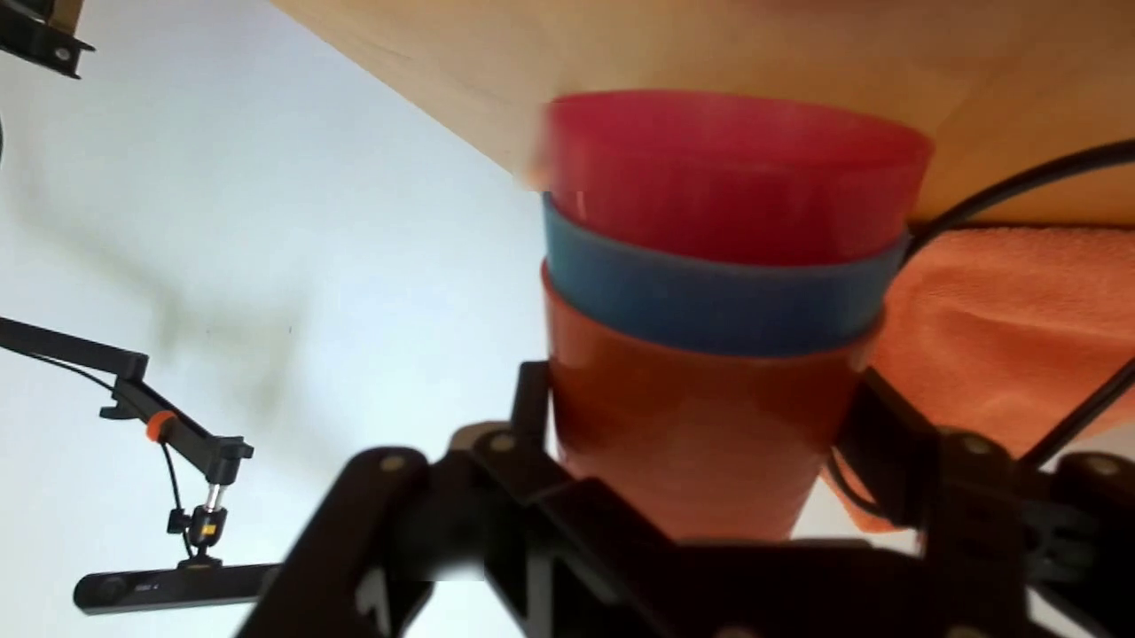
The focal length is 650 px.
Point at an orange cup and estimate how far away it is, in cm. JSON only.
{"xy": [700, 434], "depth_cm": 12.5}
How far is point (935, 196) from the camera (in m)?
0.254
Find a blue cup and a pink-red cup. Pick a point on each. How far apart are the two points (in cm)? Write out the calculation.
Blue cup: at (719, 302), depth ≈ 11.0 cm
Pink-red cup: at (735, 177), depth ≈ 10.0 cm
Difference across the image ≈ 1.9 cm
Depth difference = 11.0 - 10.0 = 1.0 cm
Straight-line distance = √(difference across the image² + depth difference²) = √(1.9² + 1.0²) = 2.1 cm
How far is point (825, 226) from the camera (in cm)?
10.4
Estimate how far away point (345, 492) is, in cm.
10.4
